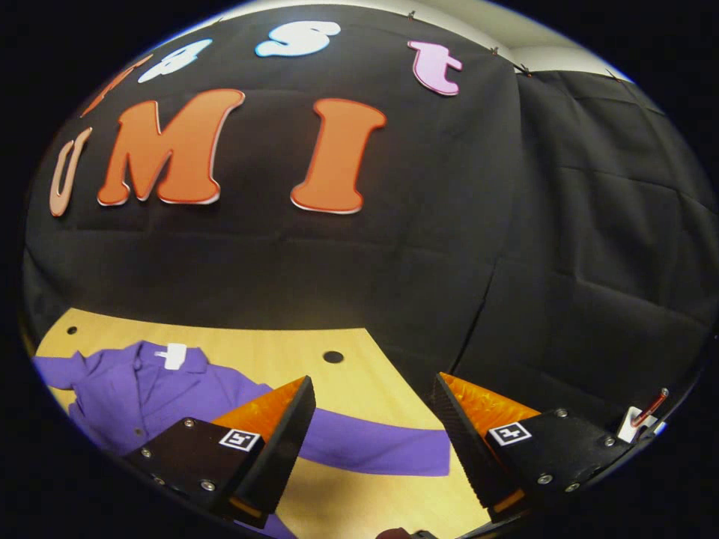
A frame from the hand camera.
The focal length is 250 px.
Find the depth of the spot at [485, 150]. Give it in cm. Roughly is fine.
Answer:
approximately 53 cm
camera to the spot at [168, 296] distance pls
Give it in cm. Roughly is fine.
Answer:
approximately 49 cm
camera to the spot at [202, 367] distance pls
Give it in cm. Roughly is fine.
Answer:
approximately 40 cm
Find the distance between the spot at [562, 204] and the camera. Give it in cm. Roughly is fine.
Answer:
approximately 45 cm
